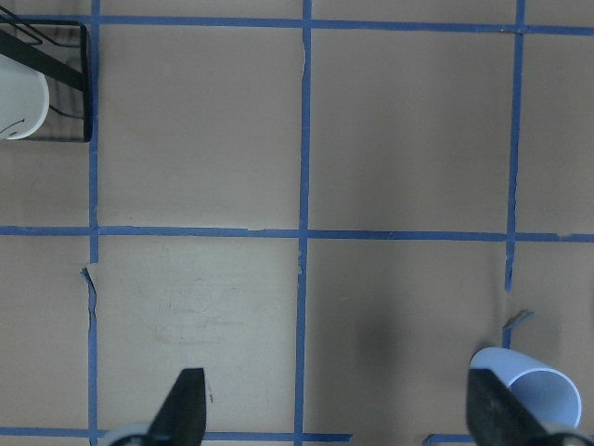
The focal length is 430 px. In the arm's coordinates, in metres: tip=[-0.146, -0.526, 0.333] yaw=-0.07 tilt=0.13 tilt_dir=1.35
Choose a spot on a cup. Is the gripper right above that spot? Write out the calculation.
Cup: pixel (549, 395)
Going straight down, the gripper lands at: (307, 277)
Gap right in the picture: about 0.243 m
Gap up in the picture: about -0.116 m
Picture right, in the arm's axes = (cos(yaw), sin(yaw)) = (cos(-0.07), sin(-0.07)) = (0.998, -0.070)
Picture up, in the arm's axes = (-sin(yaw), cos(yaw)) = (0.070, 0.998)
Move = gap right * picture right + gap up * picture up = 0.243 * (0.998, -0.070) + (-0.116) * (0.070, 0.998) = (0.234, -0.133) m
Goal = tip + move = (-0.146, -0.526) + (0.234, -0.133) = (0.088, -0.659) m
Length of the move = sqrt(0.234^2 + (-0.133)^2) = 0.269 m
Lined up (within 0.02 m)? 0.269 >= 0.02, so no
